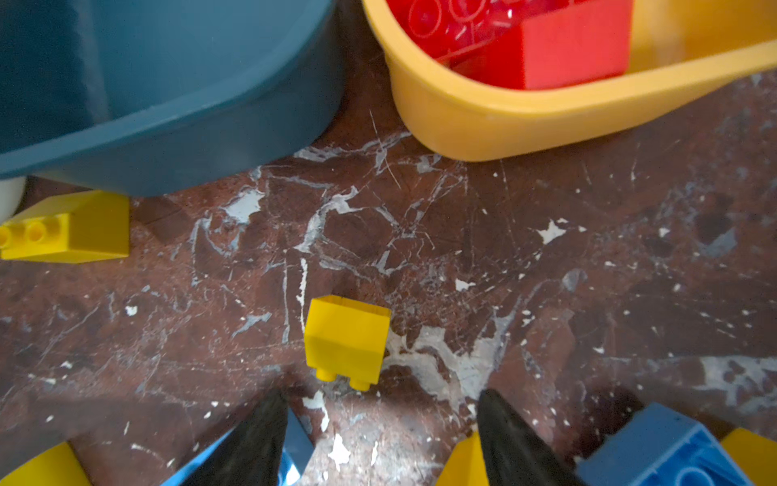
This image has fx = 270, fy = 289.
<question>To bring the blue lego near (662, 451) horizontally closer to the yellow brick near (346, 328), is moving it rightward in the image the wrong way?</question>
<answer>Yes.</answer>
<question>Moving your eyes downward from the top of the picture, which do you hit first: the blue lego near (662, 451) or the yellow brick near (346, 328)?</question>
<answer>The yellow brick.</answer>
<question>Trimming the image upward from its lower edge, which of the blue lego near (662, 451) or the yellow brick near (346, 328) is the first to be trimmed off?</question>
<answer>The blue lego.</answer>
